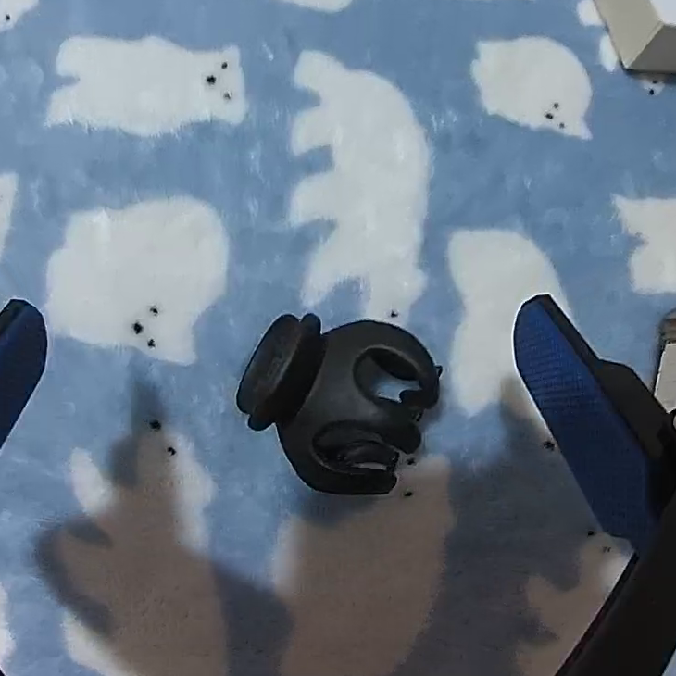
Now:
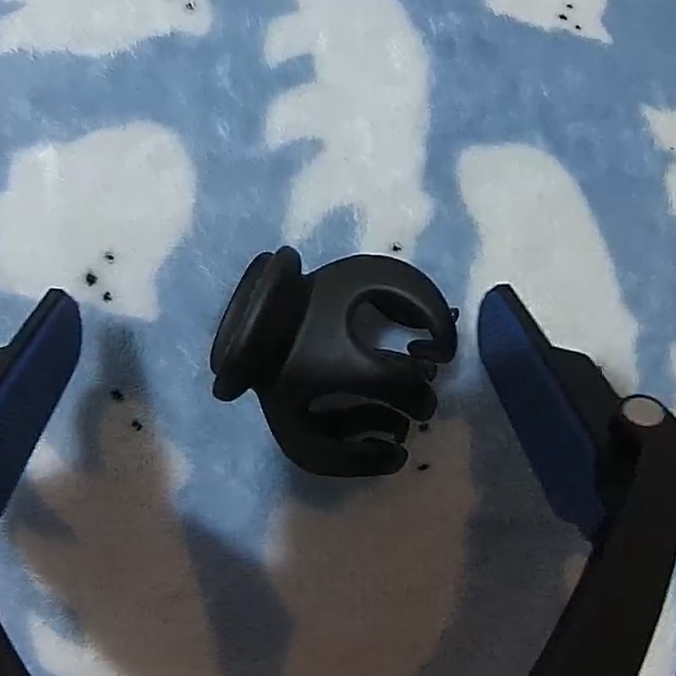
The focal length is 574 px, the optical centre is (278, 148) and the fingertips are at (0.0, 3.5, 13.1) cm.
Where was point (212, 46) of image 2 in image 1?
[245, 134]
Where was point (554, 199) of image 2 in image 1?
[528, 275]
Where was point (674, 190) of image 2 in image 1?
[637, 269]
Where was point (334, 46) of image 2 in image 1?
[349, 138]
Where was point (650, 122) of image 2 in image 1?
[619, 209]
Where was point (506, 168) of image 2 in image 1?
[489, 248]
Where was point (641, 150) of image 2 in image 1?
[608, 234]
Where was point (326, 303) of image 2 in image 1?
[337, 356]
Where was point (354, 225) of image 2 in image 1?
[359, 294]
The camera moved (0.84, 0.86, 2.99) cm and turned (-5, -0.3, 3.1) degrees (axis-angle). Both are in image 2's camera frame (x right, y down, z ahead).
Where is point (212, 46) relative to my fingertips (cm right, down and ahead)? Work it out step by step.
In image 1: (245, 134)
Lens distortion: small
Corrected for the turn = (245, 134) rotated by (5, 0.3, -3.1) degrees = (246, 85)
Parallax in y = 85 - 46 = 39 px
Pixels from centre = 85 - 148 = -63 px
Depth = (focal length · move down - pixels from centre · move ahead) / parallax = (574 · 0.86 - (-63) · 2.99) / 39 = (493.64 - (-188.37)) / 39 = 682.01 / 39 = 17.5 cm
Right of the camera = (x - centre x) · depth / focal length = (212 - 278) · 17.5 / 574 = -2.0 cm
Down from the camera = (y - centre y) · depth / focal length = (46 - 148) · 17.5 / 574 = -3.1 cm
From the fingertips = (right, down, depth) - fingertips = (-2.0, -3.1, 17.5) - (0.0, 3.5, 13.1) = (-2.0, -6.6, 4.4) cm
Would the fingertips close on that exact spot? no
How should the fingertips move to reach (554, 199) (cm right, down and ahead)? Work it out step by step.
In image 1: (528, 275)
Lens distortion: too large to triangulate
Depth by eye ≈ 15.2 cm
Right of the camera ≈ 8.0 cm
Down from the camera ≈ 1.5 cm
From the fingertips = (right, down, depth) - fingertips = (8.0, 1.5, 15.2) - (0.0, 3.5, 13.1) = (8.0, -2.0, 2.1) cm
Would the fingertips close on that exact spot? no
